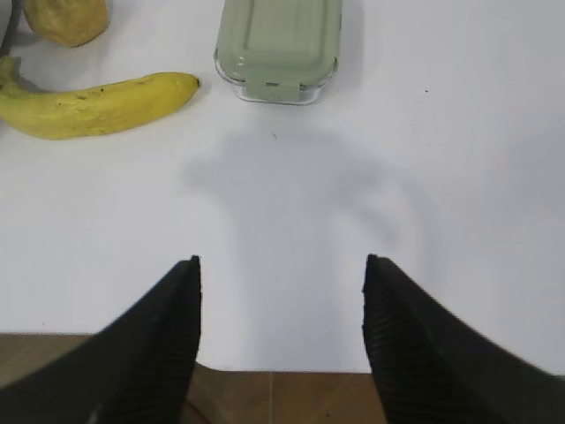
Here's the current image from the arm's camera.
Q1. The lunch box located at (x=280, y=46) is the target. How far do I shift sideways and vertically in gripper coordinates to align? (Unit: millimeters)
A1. Right 5 millimeters and up 37 millimeters

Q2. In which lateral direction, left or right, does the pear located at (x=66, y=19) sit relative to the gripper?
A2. Left

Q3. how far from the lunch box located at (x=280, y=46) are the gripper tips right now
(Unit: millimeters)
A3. About 280 millimeters

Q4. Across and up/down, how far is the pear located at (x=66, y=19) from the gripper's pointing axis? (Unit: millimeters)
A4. Left 189 millimeters and up 54 millimeters

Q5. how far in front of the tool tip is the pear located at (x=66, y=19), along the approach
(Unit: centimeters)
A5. About 33.8 centimeters

